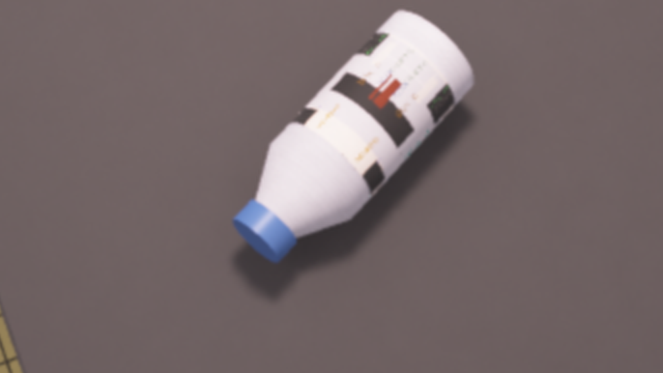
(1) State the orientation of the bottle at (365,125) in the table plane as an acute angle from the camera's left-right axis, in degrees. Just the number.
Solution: 49
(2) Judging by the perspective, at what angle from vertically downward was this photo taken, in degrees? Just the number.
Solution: 20
